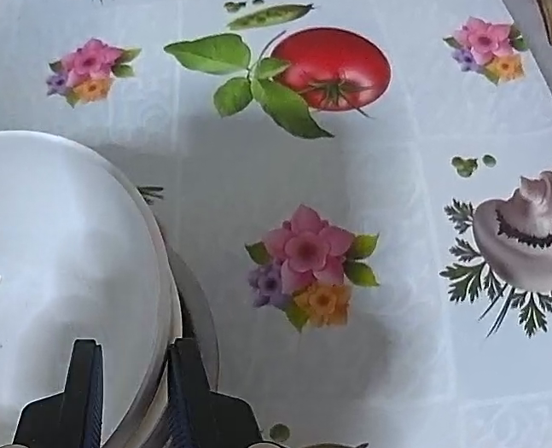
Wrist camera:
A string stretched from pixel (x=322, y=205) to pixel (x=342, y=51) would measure 105 millimetres.
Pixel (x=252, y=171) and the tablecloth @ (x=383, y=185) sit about 64 millimetres from each other.
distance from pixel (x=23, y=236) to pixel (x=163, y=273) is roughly 61 millimetres
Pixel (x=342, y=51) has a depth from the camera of 295 millimetres.
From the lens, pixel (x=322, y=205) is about 245 millimetres away.
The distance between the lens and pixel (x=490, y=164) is 256 millimetres.
